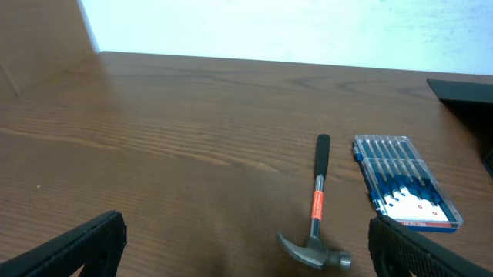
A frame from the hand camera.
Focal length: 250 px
- left or right the hammer at pixel (313, 255): right
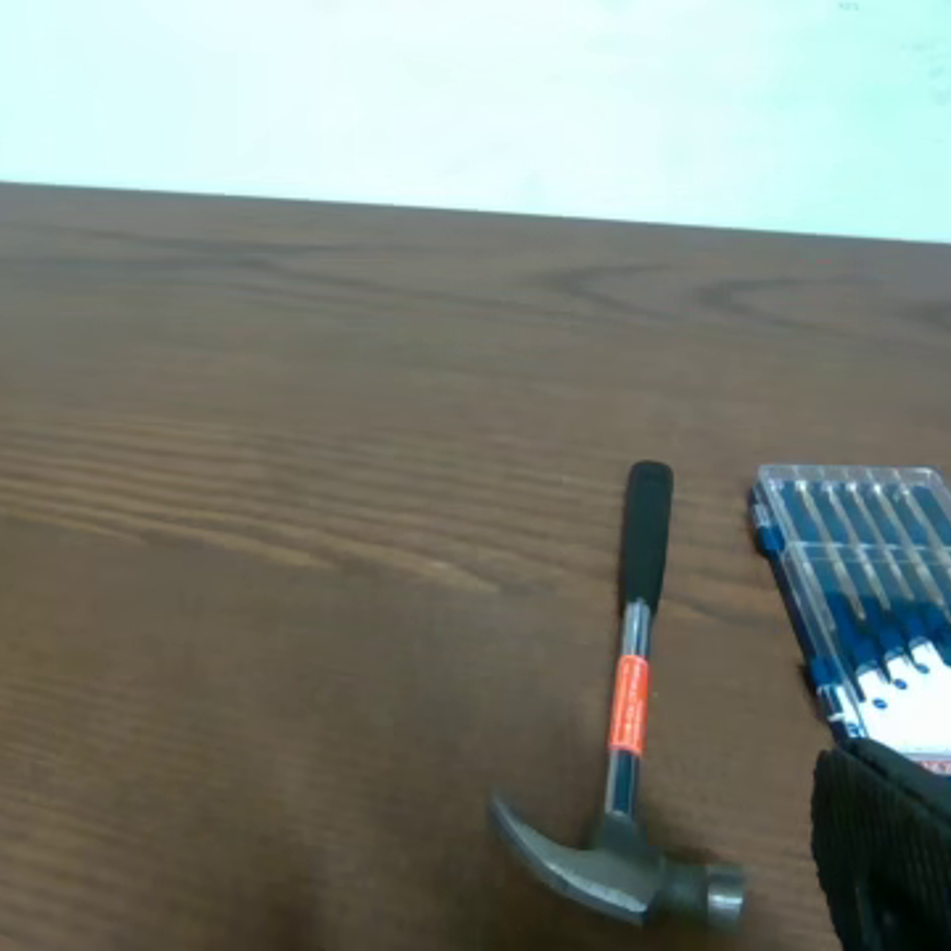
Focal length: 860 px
- left or right the hammer at pixel (614, 875): right
